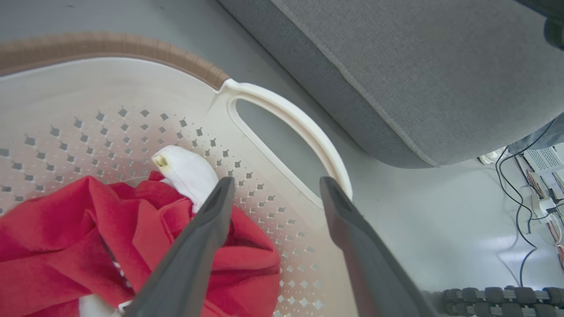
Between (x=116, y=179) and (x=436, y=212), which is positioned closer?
(x=116, y=179)

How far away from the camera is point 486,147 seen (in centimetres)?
26.7

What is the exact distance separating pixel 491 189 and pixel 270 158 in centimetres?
87.5

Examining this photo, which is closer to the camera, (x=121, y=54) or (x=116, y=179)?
(x=121, y=54)

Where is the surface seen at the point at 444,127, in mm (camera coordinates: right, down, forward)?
(209, -33, 269)

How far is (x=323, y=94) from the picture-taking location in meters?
0.354

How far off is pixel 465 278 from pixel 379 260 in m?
0.523

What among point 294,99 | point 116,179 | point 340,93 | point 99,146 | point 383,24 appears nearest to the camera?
point 99,146

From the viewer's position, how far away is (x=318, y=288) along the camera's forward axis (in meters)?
0.153

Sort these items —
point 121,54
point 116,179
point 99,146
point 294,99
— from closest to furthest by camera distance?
point 121,54
point 99,146
point 116,179
point 294,99

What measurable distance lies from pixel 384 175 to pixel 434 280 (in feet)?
0.649

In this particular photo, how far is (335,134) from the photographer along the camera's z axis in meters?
0.399

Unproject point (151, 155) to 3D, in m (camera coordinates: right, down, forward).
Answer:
(-0.111, 0.002, 0.186)

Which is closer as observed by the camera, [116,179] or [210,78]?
[210,78]

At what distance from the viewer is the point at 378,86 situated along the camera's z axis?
0.281 meters

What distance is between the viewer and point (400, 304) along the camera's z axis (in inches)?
2.07

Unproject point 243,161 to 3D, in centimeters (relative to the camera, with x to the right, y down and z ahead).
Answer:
(-2.7, 0.6, 15.9)

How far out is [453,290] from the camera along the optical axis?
1.046 feet

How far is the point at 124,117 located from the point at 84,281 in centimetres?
10.5

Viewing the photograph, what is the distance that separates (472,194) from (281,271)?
66.9 cm

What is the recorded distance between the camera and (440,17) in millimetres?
209

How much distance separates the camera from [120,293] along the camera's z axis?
13.3 cm

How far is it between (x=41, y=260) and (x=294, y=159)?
0.273 m
